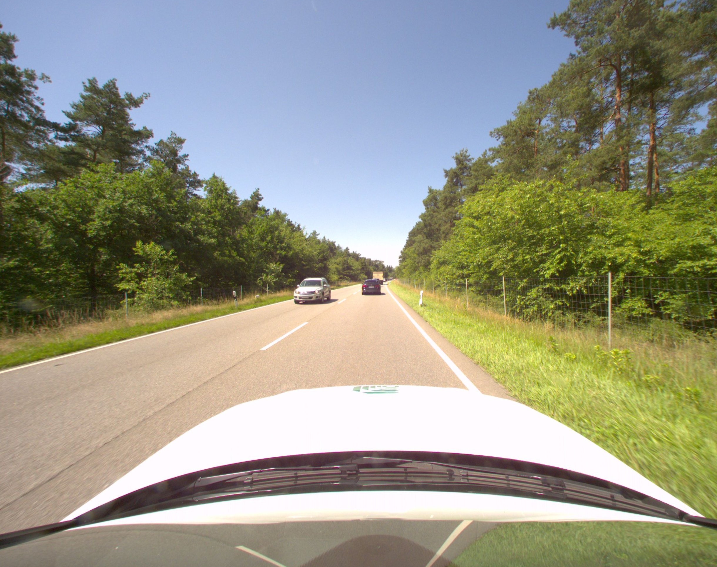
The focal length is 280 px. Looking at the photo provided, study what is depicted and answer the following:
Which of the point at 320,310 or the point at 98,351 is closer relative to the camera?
the point at 98,351

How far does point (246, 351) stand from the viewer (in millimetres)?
6278

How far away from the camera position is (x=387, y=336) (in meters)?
7.42

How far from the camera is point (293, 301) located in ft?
66.5

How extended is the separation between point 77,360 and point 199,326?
403cm

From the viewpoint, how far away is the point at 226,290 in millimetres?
27973

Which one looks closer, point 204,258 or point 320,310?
point 320,310

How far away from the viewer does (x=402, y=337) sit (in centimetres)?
732

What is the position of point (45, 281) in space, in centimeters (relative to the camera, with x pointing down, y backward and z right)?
(-12, -1562, -1620)

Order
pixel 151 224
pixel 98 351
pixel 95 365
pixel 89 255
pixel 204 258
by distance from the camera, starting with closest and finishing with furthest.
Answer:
pixel 95 365 < pixel 98 351 < pixel 89 255 < pixel 151 224 < pixel 204 258

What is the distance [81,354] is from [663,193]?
24249 millimetres

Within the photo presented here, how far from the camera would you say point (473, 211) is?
46.8 feet

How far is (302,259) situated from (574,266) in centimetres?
3490

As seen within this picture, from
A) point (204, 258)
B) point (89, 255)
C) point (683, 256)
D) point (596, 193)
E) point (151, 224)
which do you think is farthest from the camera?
point (204, 258)

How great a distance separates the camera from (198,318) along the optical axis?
11.5 metres

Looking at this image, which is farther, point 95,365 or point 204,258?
point 204,258

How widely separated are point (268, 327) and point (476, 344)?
6.37 meters

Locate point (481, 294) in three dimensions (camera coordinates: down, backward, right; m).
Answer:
(0.75, -19.17, 8.46)

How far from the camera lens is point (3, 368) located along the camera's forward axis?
557cm

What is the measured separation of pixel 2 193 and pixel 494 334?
21.7 meters

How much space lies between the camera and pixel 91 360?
229 inches

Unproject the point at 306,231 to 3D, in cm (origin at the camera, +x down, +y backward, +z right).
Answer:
(-789, -4378, -779)

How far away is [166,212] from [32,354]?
1666 centimetres
